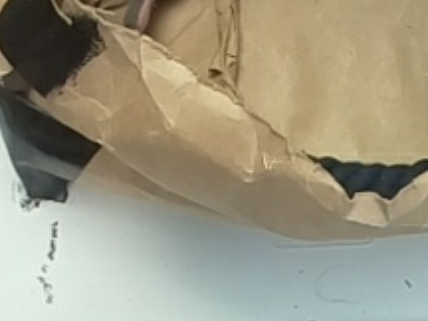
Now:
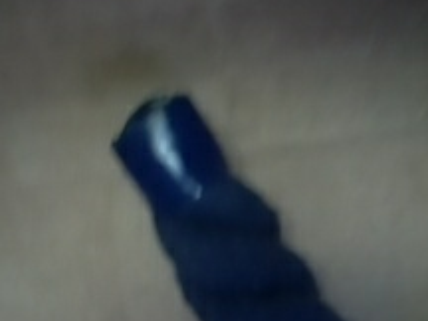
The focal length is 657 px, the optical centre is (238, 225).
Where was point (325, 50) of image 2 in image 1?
out of view
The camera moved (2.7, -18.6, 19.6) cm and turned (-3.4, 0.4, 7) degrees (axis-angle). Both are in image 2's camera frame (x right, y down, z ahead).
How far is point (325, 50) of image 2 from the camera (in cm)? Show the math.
In image 1: out of view, so can't triangulate
Depth by eye ≈ 9.2 cm
